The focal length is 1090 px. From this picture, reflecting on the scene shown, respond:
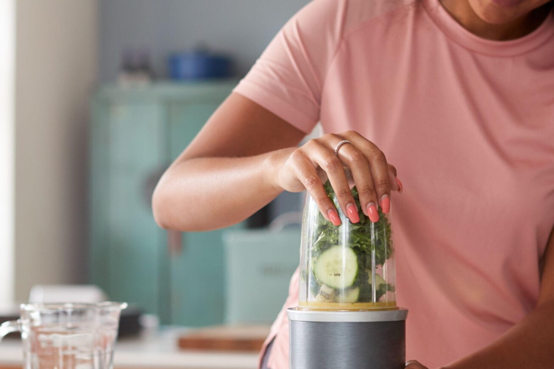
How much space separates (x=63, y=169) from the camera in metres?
5.97

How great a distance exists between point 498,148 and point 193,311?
450cm

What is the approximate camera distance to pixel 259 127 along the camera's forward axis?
1342 millimetres

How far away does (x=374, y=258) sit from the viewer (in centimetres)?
99

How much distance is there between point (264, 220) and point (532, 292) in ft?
14.1

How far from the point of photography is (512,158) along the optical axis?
1.32 meters

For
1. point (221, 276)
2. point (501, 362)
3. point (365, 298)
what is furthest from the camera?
point (221, 276)

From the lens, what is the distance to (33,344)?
1.31 meters

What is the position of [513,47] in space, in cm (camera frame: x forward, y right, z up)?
(137, 30, 17)

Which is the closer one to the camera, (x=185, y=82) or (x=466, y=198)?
(x=466, y=198)

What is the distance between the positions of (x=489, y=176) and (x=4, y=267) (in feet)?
14.8

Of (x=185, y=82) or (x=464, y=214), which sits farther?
(x=185, y=82)

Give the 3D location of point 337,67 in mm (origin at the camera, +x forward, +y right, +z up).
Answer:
(1348, 75, 145)

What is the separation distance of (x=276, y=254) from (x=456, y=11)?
1.72 metres

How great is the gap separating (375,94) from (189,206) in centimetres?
28

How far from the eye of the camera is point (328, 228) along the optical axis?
3.27 ft

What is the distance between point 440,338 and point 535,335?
0.38 feet

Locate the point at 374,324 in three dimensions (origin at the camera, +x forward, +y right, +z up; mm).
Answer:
(962, 86, -124)

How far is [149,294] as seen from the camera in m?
5.75

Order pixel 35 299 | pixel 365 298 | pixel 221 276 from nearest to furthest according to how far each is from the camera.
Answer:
pixel 365 298 < pixel 35 299 < pixel 221 276

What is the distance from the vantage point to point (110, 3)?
624cm

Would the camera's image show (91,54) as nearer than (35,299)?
No

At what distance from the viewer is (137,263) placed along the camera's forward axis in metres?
5.76
